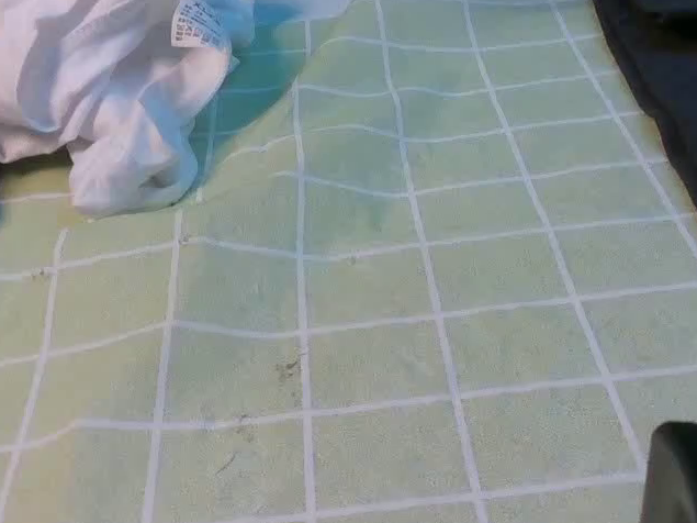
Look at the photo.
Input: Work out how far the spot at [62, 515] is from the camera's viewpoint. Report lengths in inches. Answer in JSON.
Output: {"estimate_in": 11.4}
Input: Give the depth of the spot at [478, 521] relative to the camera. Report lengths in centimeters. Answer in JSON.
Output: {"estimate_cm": 27.7}
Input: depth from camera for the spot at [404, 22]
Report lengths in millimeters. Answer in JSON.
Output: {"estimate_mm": 508}
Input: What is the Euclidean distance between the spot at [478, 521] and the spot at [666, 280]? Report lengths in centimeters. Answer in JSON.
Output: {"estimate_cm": 12.2}
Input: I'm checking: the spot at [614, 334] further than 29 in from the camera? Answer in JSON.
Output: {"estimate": false}
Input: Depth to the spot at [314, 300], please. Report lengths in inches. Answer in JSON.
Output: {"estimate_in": 14.0}
